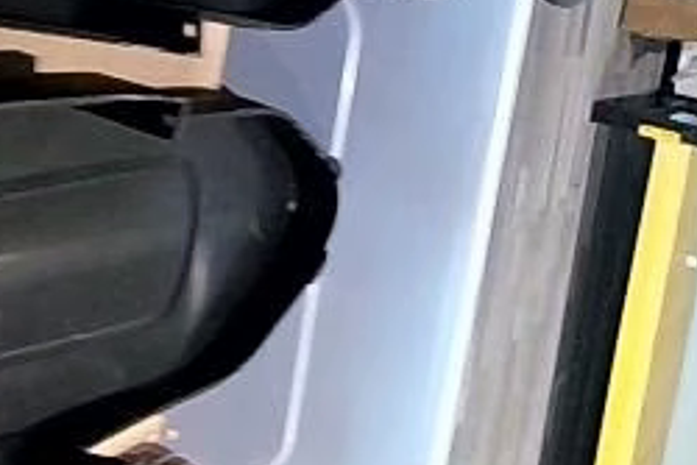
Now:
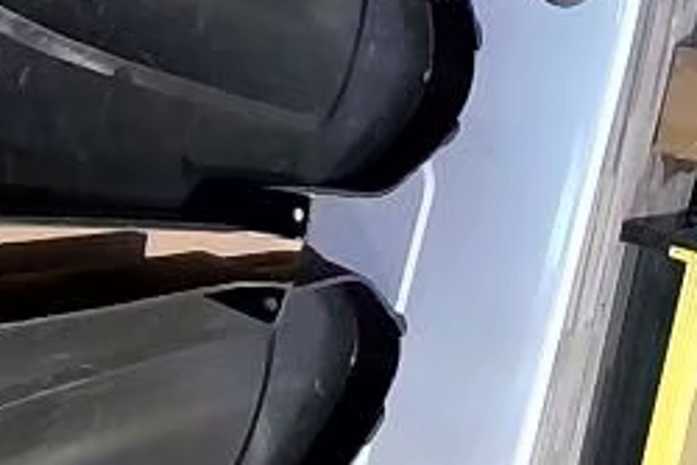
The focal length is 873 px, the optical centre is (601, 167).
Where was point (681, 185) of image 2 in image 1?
[651, 65]
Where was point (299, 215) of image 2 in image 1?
[193, 32]
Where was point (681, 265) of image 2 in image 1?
[651, 143]
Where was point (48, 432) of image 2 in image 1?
out of view
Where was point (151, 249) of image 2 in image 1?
[41, 66]
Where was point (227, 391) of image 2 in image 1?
[147, 223]
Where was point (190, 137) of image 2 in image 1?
out of view
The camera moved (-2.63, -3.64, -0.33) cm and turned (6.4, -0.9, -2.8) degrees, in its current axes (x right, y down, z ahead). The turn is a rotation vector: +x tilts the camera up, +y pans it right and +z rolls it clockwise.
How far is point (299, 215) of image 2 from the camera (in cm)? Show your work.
Match in image 1: (193, 32)
Lens distortion: small
With the camera's turn undone = (193, 32) rotated by (-6.4, 0.9, 2.8) degrees = (219, 112)
Shift in y = 112 - 215 = -103 px
Pixels from centre = 112 - 167 = -55 px
Depth = (focal length * move down - pixels from centre * move ahead) / shift = (873 * (-3.64) - (-55) * (-0.33)) / (-103) = (-3177.72 - 18.15) / (-103) = -3195.87 / (-103) = 31.0 cm
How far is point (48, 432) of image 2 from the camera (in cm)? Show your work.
Match in image 1: out of view, so can't triangulate
Depth: about 27.8 cm
